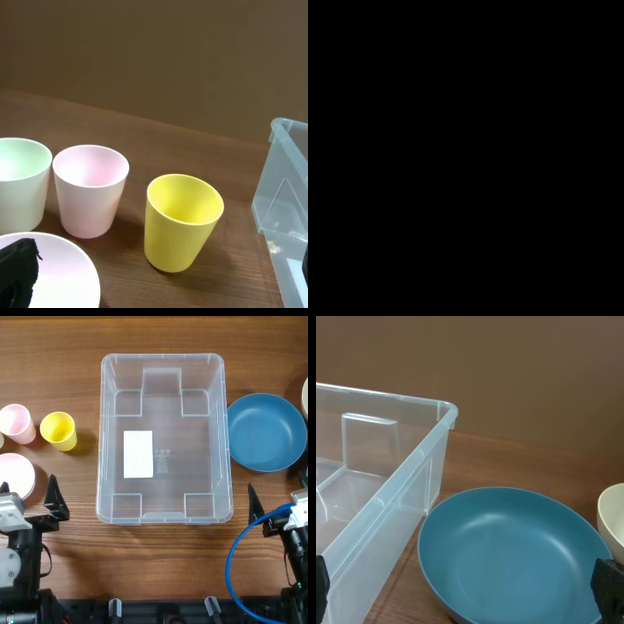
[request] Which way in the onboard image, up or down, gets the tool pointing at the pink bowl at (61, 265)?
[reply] Down.
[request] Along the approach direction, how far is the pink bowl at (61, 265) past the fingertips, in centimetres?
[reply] 10.2 centimeters.
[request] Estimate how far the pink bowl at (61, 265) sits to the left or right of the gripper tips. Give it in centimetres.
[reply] Left 9.6 centimeters.
